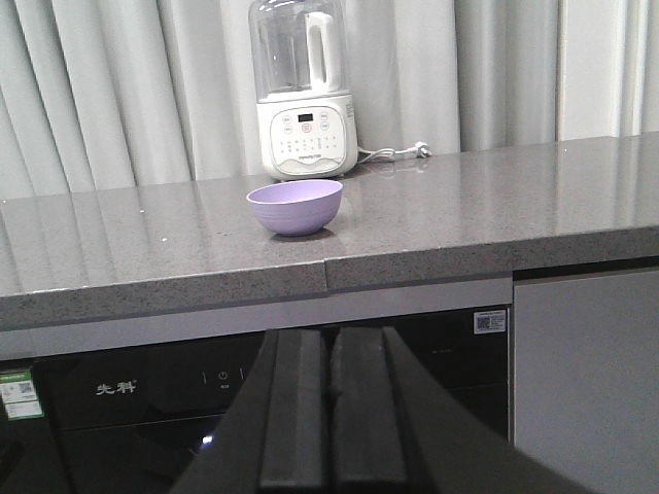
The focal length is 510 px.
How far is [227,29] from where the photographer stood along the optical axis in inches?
45.05

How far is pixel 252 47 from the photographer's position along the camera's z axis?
106.3 centimetres

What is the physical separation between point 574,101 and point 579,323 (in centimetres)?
72.2

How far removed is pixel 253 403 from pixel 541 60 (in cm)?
125.6

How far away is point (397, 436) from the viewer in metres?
0.080

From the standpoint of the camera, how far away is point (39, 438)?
2.162 ft

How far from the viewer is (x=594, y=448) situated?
696 mm

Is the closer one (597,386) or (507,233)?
(507,233)

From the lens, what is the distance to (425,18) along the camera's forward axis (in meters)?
1.133

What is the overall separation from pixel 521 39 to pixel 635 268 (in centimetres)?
72.1

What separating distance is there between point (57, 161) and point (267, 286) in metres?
0.855

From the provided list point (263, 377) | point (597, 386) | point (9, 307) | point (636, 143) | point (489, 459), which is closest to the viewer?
point (489, 459)

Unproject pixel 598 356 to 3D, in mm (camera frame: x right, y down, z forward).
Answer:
(341, 160, 658)

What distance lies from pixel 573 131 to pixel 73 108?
1152 millimetres

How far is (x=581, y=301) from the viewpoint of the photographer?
63.5 cm

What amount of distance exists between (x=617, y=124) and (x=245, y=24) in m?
0.868

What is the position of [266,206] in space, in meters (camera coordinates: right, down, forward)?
(-0.083, -0.032, 0.652)

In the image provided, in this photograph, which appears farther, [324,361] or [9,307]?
[9,307]

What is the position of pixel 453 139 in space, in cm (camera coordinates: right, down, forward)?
(28.6, -21.5, 119.6)

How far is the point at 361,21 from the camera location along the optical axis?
1127 mm

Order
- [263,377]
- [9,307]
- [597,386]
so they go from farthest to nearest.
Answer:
[597,386], [9,307], [263,377]

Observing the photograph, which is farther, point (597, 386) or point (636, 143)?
point (636, 143)

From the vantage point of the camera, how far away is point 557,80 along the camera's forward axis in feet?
3.887
